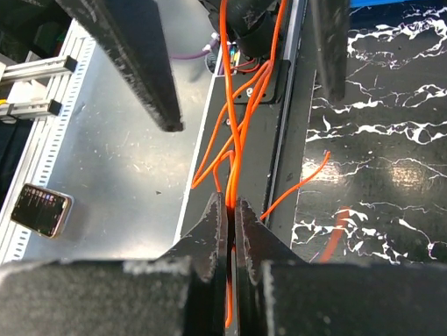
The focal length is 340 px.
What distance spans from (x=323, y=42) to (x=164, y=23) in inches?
24.69

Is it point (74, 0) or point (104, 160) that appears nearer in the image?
point (74, 0)

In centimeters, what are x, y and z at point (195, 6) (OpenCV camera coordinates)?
(-5.3, -30.1, 63.0)

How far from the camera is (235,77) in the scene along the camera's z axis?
52.4 centimetres

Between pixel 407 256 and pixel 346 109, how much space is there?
0.189 meters

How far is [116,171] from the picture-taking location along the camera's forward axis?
0.597 meters

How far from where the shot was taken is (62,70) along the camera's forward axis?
755mm

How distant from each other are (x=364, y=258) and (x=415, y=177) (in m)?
0.106

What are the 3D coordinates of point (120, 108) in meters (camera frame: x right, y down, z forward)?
(-0.192, -0.111, 0.643)

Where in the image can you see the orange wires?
(245, 57)

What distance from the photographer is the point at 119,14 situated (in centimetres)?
10.6

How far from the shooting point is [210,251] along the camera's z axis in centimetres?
8.6

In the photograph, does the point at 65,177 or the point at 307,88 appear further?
the point at 65,177

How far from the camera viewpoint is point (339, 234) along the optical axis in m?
0.393

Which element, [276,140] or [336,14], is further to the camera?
[276,140]

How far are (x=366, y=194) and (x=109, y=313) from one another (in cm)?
40.0

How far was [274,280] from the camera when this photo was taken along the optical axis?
34 mm

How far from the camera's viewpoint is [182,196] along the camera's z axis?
514mm
